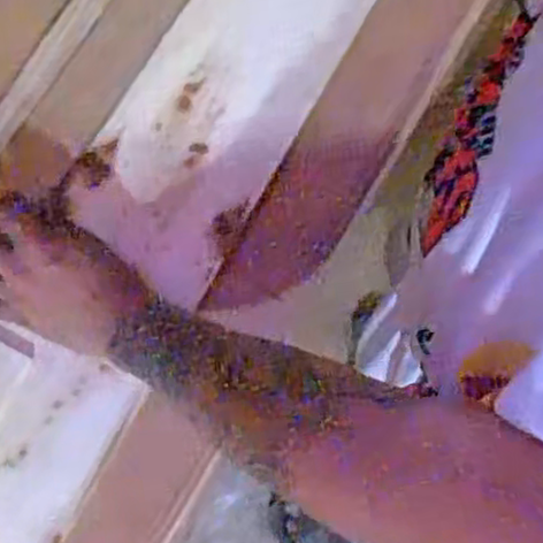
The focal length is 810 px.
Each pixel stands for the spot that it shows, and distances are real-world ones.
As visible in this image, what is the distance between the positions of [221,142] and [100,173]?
0.10m

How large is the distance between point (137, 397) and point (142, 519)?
0.09 m

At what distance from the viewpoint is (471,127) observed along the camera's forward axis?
1.371 ft

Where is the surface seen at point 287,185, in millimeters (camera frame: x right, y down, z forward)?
(12, -67, 647)

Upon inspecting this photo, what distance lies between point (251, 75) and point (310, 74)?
0.158 feet

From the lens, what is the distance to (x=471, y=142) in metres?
0.41

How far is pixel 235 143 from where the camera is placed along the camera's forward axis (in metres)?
0.65

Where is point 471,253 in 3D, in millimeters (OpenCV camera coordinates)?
(90, -8, 375)

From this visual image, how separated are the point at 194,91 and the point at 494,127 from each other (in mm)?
330

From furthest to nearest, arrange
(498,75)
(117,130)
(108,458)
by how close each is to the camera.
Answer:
(117,130) → (108,458) → (498,75)

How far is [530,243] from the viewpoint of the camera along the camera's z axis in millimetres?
310

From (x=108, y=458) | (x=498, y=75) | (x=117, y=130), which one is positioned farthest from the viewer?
(x=117, y=130)

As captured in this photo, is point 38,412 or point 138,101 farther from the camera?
point 138,101

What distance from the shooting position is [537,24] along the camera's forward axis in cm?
34.9

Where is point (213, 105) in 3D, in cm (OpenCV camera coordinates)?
(-4.7, -13.2, 65.3)

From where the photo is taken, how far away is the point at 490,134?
1.263 feet

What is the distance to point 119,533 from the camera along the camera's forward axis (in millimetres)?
569

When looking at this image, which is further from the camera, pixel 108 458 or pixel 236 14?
pixel 236 14

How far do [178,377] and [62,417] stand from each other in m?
0.13

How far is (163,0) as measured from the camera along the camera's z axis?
2.259ft

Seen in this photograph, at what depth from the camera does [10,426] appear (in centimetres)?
57.9

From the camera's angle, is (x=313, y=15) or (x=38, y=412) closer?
(x=38, y=412)

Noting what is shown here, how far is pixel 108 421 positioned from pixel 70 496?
0.06m
